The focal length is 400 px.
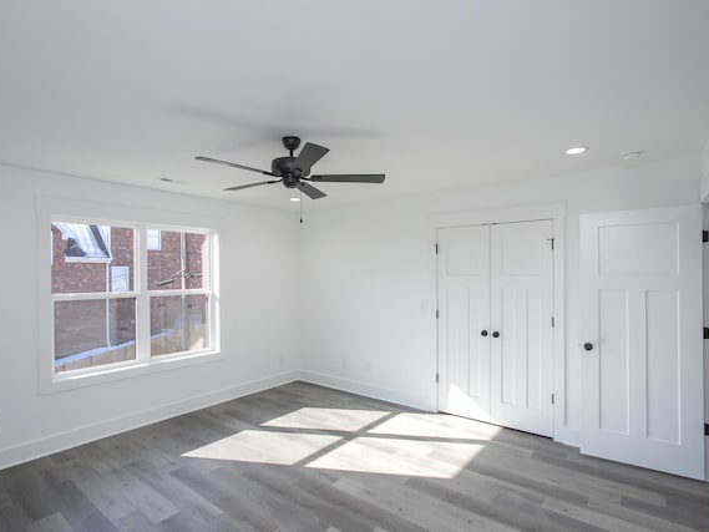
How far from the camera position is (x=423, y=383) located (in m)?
4.73

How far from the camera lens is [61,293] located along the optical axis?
3.64m

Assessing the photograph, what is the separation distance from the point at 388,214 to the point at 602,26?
355cm

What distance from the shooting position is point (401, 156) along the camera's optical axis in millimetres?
3155

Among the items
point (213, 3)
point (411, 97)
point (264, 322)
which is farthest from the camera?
point (264, 322)

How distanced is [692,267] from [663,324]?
49 cm

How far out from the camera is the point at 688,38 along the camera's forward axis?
1.58 metres

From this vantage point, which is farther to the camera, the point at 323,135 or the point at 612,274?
the point at 612,274

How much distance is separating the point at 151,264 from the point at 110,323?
74 centimetres

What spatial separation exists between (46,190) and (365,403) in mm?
3994

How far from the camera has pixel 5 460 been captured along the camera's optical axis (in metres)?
3.20

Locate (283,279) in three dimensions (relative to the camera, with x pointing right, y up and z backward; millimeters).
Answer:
(-1035, -199, -5743)

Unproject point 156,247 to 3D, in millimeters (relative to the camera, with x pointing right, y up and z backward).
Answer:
(-2235, 210, -4416)

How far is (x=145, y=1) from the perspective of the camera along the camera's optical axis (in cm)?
131

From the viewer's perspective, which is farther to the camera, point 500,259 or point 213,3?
point 500,259

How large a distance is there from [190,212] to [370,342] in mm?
2732

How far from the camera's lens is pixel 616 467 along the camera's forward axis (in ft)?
11.0

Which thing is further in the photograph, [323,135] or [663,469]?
[663,469]

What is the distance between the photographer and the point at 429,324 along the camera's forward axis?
185 inches

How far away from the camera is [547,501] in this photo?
111 inches

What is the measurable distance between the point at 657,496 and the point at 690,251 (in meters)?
1.83

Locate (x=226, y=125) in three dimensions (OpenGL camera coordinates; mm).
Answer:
(-796, 870, -2441)

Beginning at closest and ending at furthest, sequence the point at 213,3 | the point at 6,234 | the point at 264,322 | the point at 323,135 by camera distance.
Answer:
the point at 213,3, the point at 323,135, the point at 6,234, the point at 264,322
